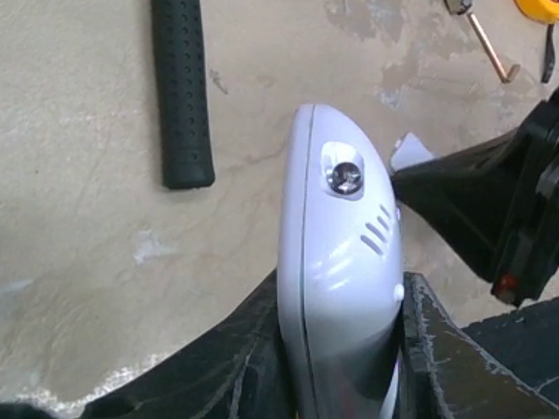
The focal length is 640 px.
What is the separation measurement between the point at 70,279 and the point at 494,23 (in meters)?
0.321

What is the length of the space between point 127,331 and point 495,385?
203 mm

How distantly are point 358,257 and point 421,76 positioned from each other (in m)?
0.289

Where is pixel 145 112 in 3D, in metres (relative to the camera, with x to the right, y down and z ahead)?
(-0.053, -0.040, 0.273)

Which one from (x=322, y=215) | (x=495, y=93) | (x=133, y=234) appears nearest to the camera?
(x=322, y=215)

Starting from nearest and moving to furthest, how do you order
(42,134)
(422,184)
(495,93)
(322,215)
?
(322,215), (42,134), (422,184), (495,93)

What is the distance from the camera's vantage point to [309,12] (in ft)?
1.064

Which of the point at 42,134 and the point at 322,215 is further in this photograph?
the point at 42,134

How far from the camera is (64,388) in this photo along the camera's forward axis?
25.5cm

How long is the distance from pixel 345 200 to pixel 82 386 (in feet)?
0.599

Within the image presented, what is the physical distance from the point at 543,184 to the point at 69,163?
180mm

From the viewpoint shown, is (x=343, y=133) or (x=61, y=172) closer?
(x=343, y=133)

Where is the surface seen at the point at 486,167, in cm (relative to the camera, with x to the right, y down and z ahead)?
(9.5, -1.9, 28.2)

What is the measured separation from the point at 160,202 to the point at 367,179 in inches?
6.84

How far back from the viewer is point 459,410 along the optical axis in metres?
0.080

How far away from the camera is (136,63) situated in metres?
0.270

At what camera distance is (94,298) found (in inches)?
10.31

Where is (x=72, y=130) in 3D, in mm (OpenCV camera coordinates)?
(-77, -30, 256)

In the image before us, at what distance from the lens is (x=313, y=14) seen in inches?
12.85

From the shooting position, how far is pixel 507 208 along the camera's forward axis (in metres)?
0.290

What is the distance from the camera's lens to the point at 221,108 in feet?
0.965

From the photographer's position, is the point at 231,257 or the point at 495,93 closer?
the point at 231,257

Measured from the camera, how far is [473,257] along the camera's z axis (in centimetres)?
31.9
